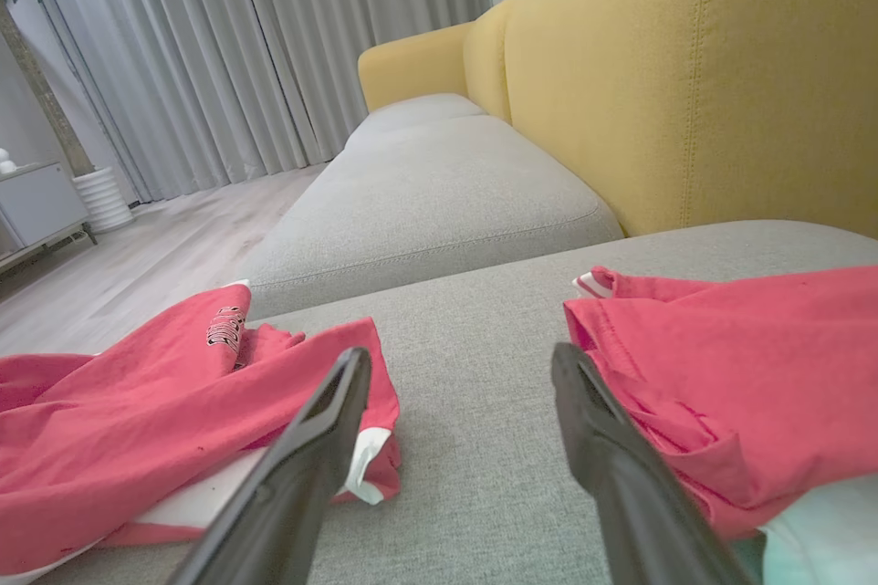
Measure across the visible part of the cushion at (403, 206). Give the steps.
Actual span ~ 48.8 cm
Edges: (266, 237), (567, 170)
Span in pixels = sqrt((567 - 266)**2 + (237 - 170)**2) = 308 px
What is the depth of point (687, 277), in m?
0.318
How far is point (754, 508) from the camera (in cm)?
13.9
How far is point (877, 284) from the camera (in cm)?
21.6
